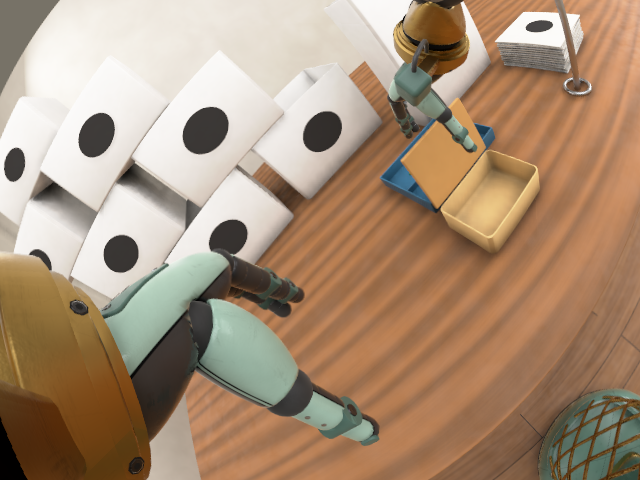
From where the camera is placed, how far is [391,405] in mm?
321

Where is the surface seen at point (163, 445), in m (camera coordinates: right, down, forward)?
(-1.030, 1.352, 1.253)

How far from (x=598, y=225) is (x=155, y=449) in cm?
218.6

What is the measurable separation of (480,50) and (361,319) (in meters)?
0.691

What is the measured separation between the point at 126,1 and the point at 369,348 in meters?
2.304

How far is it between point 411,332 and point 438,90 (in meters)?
0.496

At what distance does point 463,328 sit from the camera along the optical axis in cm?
31.7

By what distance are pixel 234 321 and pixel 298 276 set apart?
1.710ft

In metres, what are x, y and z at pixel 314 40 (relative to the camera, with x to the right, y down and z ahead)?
(-0.041, -1.496, 1.697)

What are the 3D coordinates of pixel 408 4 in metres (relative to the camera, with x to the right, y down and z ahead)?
(0.174, -0.462, 0.383)

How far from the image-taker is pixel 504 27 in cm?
55.8

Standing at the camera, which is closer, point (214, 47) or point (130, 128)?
point (130, 128)

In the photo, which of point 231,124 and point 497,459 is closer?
point 231,124

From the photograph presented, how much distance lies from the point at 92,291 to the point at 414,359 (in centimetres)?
256.3

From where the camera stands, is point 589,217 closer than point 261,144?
Yes

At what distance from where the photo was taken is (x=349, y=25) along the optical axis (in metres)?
0.418

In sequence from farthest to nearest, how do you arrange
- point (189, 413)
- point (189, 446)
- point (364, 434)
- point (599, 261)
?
point (189, 446), point (189, 413), point (599, 261), point (364, 434)

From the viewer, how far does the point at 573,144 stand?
0.302 m

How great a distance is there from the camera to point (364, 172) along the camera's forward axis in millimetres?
631

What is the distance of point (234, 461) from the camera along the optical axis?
41.6cm

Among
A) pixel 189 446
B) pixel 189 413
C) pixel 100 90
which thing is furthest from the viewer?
pixel 189 446

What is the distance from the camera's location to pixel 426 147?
0.340 m

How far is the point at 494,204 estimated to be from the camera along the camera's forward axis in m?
0.368
